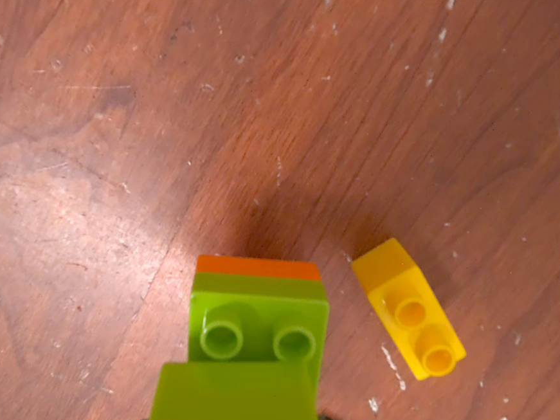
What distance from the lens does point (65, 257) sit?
13.2 centimetres

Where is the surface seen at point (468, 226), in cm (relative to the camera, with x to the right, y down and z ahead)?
(5.7, 0.4, 13.9)

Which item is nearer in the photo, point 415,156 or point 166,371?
point 166,371

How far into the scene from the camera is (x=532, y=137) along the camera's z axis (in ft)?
0.43

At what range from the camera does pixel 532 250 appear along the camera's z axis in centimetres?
14.4

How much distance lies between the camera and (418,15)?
0.12 m

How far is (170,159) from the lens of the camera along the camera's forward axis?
125mm

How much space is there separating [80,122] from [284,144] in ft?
0.20

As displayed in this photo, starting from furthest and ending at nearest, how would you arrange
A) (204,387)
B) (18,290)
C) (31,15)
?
(18,290), (31,15), (204,387)

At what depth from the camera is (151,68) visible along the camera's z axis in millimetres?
117

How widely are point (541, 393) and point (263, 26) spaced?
149 mm

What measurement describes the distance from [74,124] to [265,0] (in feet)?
0.21

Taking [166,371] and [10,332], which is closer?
[166,371]

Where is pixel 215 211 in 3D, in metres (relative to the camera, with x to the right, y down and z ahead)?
(-0.021, 0.000, 0.131)

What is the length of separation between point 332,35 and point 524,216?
0.08 metres

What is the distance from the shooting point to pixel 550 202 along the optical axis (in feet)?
0.46

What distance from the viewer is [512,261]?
0.14 metres

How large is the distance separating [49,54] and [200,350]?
3.36 inches

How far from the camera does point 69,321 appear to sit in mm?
139

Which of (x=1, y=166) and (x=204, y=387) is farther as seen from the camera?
(x=1, y=166)

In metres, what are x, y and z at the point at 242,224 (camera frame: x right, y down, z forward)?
(-0.012, 0.004, 0.133)

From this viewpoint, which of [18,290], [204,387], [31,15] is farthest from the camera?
[18,290]

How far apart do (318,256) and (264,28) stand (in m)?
0.07
